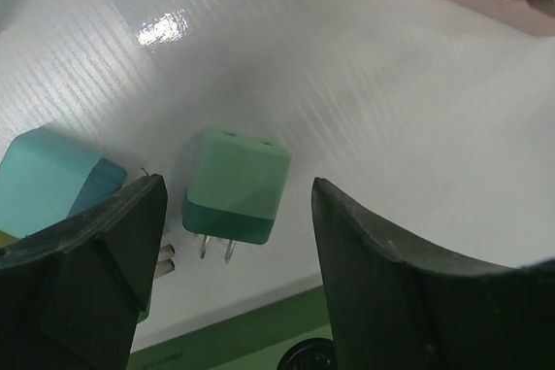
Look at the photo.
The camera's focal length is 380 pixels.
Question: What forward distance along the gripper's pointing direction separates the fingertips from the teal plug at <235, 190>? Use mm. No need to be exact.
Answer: 6 mm

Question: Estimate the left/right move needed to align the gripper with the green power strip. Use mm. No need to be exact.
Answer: right: 7 mm

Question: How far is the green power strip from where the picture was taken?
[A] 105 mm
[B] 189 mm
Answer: [B]

